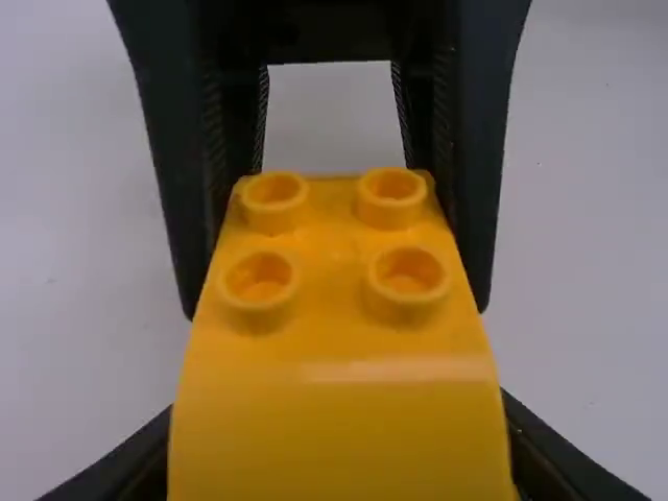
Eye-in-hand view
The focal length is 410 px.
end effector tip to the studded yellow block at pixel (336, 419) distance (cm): 5
